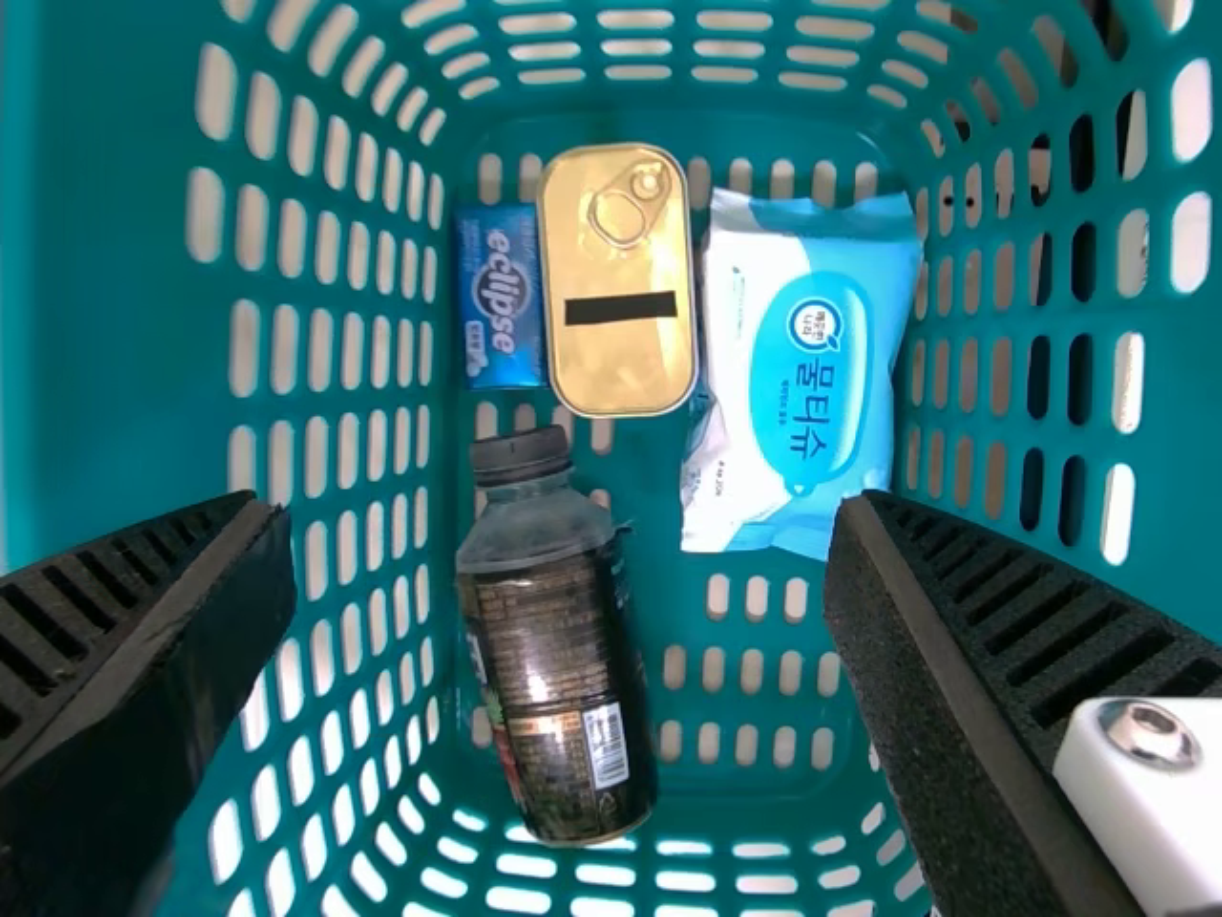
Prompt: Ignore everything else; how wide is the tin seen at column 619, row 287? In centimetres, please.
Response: 5.7 cm

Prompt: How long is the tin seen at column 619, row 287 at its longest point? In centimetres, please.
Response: 10.1 cm

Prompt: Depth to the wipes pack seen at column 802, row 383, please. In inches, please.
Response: 11.0 in

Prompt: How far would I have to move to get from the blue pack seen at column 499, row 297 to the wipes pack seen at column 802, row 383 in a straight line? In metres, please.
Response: 0.129 m

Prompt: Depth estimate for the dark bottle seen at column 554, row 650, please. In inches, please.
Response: 11.1 in

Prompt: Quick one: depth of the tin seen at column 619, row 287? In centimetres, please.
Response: 28.4 cm

